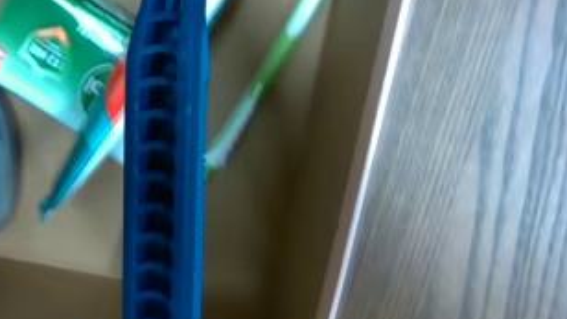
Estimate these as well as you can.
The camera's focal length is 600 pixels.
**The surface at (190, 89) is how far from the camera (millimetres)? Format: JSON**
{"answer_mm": 84}

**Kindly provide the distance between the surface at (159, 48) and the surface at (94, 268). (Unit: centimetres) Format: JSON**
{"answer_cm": 23.8}

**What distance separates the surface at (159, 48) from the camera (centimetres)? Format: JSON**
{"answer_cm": 8.3}

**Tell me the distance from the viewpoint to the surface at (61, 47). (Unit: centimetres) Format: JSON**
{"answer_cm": 24.3}

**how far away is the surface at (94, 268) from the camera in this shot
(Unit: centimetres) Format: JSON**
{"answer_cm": 29.6}

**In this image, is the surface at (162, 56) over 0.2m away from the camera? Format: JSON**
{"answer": false}

